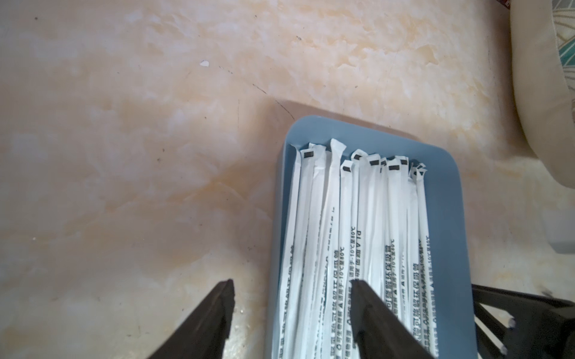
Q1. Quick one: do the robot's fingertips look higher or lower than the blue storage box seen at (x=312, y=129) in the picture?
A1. lower

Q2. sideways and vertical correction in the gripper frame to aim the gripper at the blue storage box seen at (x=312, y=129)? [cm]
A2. 2.0 centimeters right, then 4.5 centimeters up

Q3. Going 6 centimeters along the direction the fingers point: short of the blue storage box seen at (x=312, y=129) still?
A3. yes

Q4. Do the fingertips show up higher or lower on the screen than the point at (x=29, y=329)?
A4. higher

